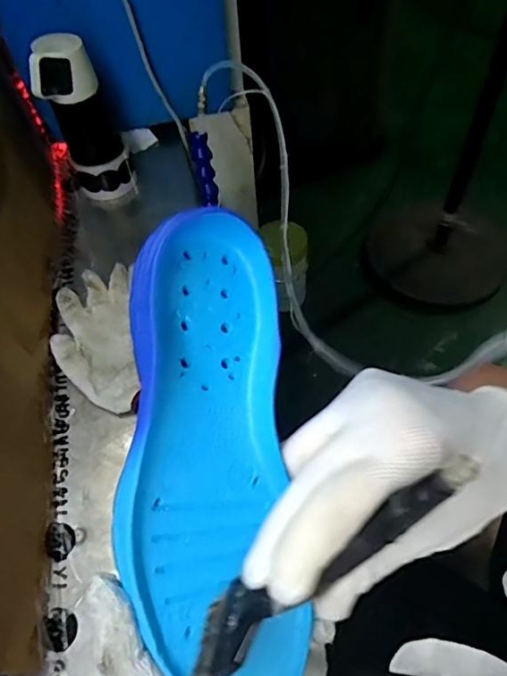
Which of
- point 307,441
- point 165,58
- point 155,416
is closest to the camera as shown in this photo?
point 307,441

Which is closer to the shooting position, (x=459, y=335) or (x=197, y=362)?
(x=197, y=362)

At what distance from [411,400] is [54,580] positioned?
0.414 m

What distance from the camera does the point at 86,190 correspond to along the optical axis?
746 millimetres

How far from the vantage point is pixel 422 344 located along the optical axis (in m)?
1.486

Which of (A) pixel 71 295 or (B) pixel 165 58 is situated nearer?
(A) pixel 71 295

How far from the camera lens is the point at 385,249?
1493mm

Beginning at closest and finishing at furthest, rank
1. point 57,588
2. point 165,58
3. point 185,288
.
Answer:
1. point 185,288
2. point 57,588
3. point 165,58

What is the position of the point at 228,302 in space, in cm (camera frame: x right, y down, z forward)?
(-1.5, -2.1, 30.5)

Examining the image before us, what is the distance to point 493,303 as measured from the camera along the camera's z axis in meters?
1.429

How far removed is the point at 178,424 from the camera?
0.901ft

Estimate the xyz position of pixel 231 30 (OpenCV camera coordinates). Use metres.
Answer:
(-0.032, -0.435, 0.732)

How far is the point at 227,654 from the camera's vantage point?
227 millimetres

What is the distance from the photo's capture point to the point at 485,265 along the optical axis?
1.439 meters

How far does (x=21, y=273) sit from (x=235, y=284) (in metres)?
0.359

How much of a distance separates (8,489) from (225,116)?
64.2cm

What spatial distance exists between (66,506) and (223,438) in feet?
1.027

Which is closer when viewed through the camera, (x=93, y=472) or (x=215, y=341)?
(x=215, y=341)

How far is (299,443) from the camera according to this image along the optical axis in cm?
23.8

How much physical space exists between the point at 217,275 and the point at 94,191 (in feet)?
1.643

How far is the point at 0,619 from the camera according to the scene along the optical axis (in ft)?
1.300

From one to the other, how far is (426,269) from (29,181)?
1132 millimetres

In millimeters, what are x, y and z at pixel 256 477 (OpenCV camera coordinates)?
(1, 77, 287)
